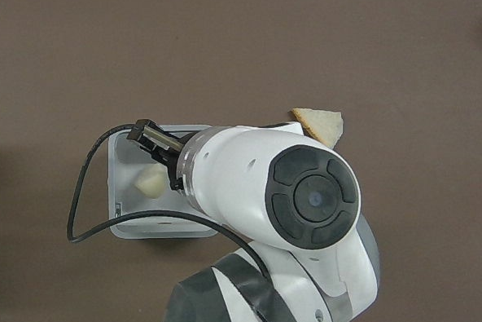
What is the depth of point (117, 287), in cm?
83.9
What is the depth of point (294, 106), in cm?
86.5
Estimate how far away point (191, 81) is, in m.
0.875
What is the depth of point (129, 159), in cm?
85.3
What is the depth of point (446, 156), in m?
0.852
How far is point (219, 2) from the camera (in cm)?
88.4
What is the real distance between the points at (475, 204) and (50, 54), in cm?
69.3
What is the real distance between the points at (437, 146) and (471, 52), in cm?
16.2
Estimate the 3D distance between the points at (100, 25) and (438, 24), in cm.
53.3
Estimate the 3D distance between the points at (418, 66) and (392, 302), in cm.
36.7
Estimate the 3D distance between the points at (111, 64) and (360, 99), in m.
0.392
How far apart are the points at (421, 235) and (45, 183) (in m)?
0.576
